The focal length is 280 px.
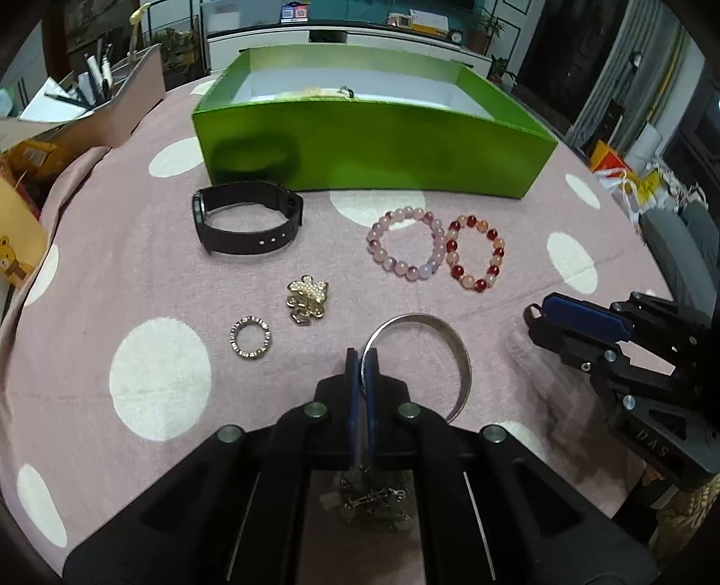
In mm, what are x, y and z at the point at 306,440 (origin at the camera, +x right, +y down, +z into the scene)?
(-15, 44, 68)

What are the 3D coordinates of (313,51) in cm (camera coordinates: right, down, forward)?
(-5.4, -27.2, 23.3)

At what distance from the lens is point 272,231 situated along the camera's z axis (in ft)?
0.473

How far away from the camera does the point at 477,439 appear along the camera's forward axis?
6.8cm

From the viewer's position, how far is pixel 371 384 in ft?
0.321

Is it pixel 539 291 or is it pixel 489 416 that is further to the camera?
pixel 539 291

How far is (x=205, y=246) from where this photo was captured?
14.7cm

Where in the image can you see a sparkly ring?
[251,338]

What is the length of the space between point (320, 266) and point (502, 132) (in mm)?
161

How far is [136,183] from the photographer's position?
180mm

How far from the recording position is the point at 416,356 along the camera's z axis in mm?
140

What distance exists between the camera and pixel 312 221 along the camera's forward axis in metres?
0.177

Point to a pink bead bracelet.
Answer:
[405, 250]

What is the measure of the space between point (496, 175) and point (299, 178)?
0.159 meters

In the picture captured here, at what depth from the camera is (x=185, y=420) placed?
105 millimetres

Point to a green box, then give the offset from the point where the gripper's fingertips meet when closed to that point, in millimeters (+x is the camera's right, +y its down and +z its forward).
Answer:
(369,149), offset (7, -124, 35)

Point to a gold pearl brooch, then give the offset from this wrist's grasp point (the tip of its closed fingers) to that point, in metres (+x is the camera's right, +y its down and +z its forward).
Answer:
(308, 297), offset (-0.025, -0.029, 0.005)

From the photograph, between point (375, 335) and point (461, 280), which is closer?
point (375, 335)

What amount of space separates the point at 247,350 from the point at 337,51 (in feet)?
1.075

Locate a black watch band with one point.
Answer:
(248, 221)

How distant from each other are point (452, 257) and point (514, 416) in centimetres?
10.7

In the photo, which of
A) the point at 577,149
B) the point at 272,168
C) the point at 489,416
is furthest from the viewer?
the point at 577,149

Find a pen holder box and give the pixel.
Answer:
(113, 108)
